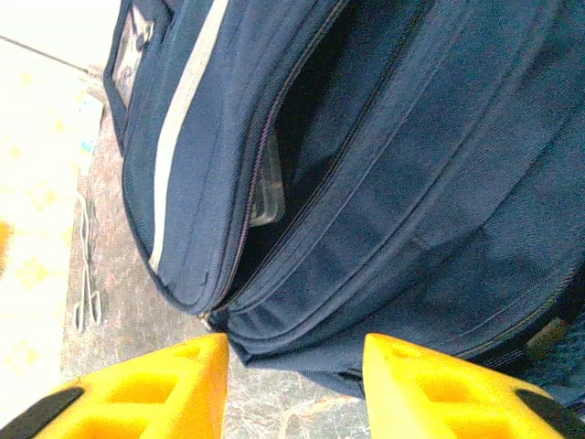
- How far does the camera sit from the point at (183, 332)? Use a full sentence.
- From the look of it, the point at (183, 332) is 36.6 cm from the camera.
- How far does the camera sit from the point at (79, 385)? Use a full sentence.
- From the look of it, the point at (79, 385) is 6.5 cm from the camera.
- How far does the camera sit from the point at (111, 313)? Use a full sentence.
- From the look of it, the point at (111, 313) is 47.9 cm from the camera.
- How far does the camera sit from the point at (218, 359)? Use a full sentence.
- From the look of it, the point at (218, 359) is 8.2 cm from the camera.
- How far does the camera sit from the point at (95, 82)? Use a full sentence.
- From the look of it, the point at (95, 82) is 63.5 cm from the camera.
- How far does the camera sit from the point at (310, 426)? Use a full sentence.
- From the look of it, the point at (310, 426) is 25.1 cm from the camera.
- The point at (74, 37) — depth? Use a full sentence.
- From the lens, the point at (74, 37) is about 64.5 cm away.
